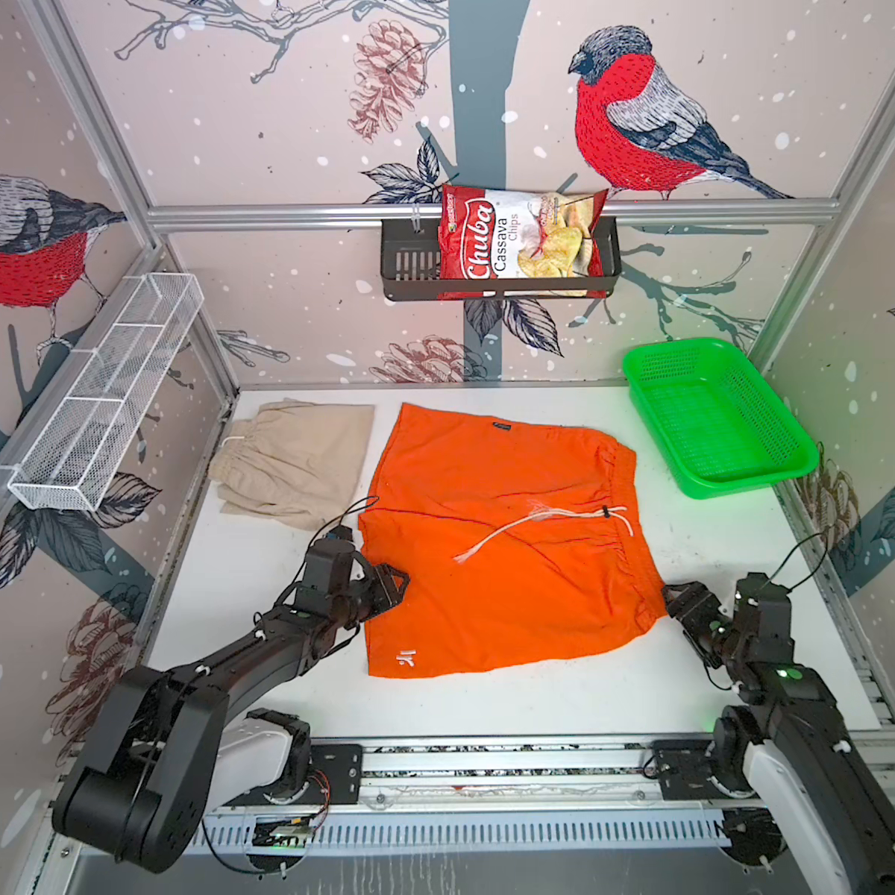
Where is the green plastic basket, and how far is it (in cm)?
(696, 400), 121.0 cm
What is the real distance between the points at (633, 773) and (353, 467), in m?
0.686
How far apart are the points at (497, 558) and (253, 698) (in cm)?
49.3
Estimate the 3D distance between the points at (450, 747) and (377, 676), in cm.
14.7
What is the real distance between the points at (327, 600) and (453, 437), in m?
0.503
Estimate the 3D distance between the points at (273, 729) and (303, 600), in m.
0.147
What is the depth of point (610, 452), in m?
1.077
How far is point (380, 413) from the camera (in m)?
1.178
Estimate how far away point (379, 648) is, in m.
0.860
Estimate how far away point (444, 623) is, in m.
0.885
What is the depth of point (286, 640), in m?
0.602
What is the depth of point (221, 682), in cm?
48.0
